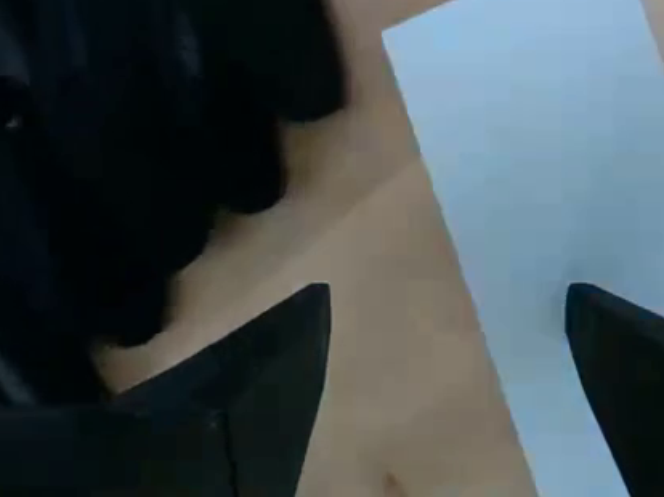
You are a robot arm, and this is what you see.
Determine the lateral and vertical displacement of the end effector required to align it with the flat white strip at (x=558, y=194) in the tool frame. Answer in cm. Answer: right 2.6cm / up 2.2cm
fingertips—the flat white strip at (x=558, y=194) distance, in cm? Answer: 3.5cm
